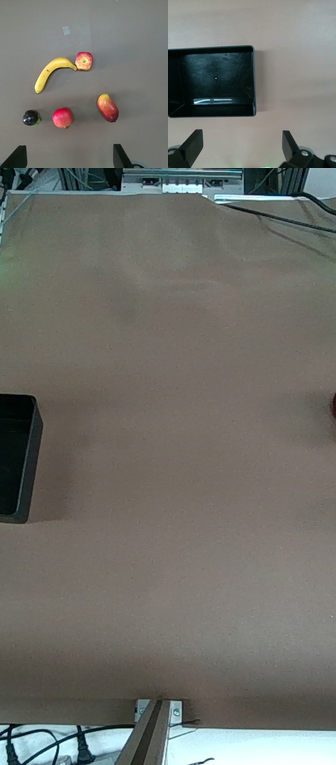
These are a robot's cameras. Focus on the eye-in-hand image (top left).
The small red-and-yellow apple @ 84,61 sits 39.3 centimetres from the gripper's fingertips.
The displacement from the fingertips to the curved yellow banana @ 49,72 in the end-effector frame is 10.5 centimetres to the left, 10.4 centimetres up and 39.6 centimetres forward.
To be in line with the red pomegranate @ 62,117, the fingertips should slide 5.7 centimetres to the left.
